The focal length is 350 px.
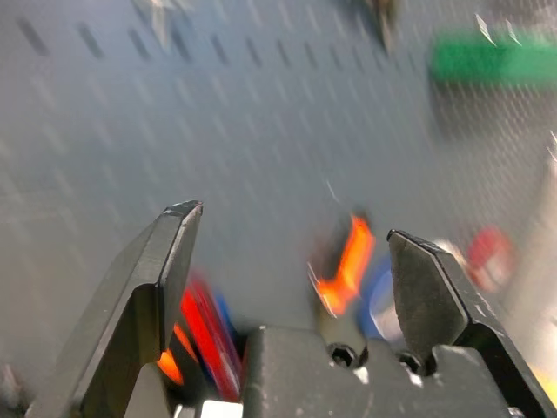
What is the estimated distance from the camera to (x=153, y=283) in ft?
0.256

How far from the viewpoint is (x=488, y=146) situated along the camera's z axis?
0.427 meters

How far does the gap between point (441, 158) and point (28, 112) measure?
0.371 m

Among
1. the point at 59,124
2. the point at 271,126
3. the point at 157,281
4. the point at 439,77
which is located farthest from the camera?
the point at 439,77

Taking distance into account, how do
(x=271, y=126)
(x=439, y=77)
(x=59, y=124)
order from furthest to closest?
(x=439, y=77)
(x=271, y=126)
(x=59, y=124)

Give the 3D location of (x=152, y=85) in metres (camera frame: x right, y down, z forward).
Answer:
(-0.072, -0.074, 0.202)

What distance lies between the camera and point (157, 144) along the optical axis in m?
0.213

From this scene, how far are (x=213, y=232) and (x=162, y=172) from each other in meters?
0.058

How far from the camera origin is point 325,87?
0.268m

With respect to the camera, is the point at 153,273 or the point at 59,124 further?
the point at 59,124

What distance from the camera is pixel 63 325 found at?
215 mm

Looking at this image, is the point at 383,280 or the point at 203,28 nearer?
the point at 203,28

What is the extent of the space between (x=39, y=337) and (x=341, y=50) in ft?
0.947

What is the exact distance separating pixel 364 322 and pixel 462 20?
0.335 meters

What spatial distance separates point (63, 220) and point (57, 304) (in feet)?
0.177

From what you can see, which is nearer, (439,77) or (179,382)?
(179,382)

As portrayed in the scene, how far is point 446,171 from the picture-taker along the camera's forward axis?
0.390m

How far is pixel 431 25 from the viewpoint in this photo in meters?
0.315

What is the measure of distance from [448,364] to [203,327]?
8.69 inches

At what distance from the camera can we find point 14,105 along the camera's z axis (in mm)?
171

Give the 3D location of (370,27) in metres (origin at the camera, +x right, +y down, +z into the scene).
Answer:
(0.077, -0.150, 0.277)

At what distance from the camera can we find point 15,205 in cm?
18.3

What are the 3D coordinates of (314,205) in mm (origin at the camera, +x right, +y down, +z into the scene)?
(34, -5, 298)
